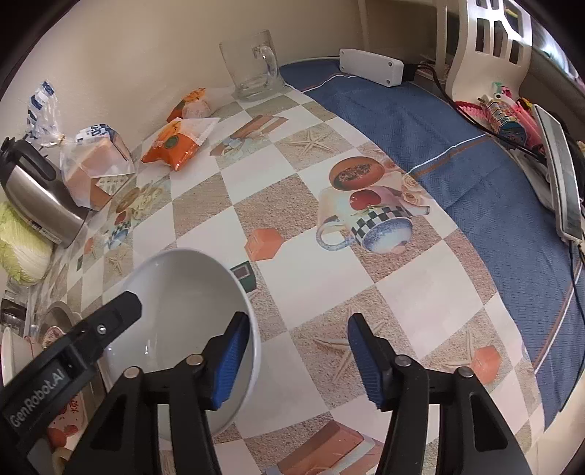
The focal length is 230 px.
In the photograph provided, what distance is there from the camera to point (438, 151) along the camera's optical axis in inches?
6.97

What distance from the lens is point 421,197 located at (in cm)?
16.0

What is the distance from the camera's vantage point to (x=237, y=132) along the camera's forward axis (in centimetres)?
24.7

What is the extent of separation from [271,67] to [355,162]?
7.36 inches

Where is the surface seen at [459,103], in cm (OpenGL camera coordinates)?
(24.7, 23.4, -20.8)

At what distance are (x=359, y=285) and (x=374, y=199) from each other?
0.073 m

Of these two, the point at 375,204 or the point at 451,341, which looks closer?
the point at 451,341

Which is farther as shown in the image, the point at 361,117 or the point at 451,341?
the point at 361,117

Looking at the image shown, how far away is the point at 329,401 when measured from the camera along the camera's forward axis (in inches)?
4.63

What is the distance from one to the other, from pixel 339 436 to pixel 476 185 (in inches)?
9.38

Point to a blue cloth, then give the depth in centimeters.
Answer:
[459,155], 17.2 centimeters

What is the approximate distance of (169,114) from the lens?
0.326 meters

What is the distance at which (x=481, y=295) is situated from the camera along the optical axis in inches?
4.72

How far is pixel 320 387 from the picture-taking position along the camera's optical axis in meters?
0.122

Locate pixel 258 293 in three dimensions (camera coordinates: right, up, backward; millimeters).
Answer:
(-27, -25, -156)

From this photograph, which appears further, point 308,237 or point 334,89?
point 334,89

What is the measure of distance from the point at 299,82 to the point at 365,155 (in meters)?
0.220

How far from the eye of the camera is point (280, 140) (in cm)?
22.0
